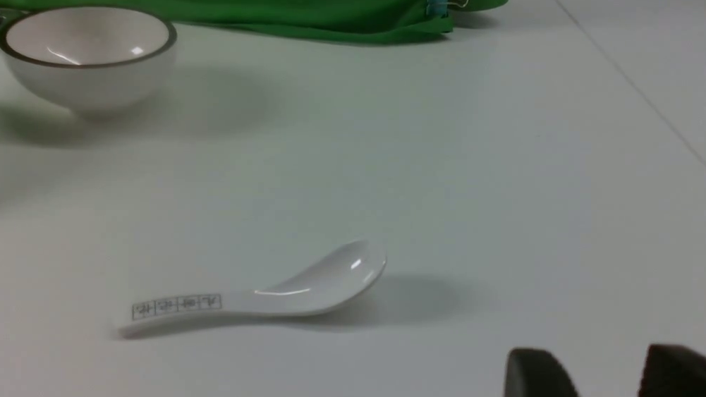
### Could you estimate how far the patterned spoon at (255, 301) is from the camera in inches?
12.4

### For the log: distance between the patterned spoon at (255, 301) and pixel (362, 194) in inches?
5.0

### How far away from the viewer does pixel (364, 283) sit in inches?
12.2

### the depth at pixel (296, 97) in inches?
20.5

### Which sits further from the lens, pixel (476, 171) or pixel (245, 327)?
pixel (476, 171)

### What's the depth to pixel (618, 163) in inches?
19.0

### Find out if pixel (300, 145) is farther than 11 in from the camera
Yep

### Depth to pixel (362, 194), please. Use inches.
16.4

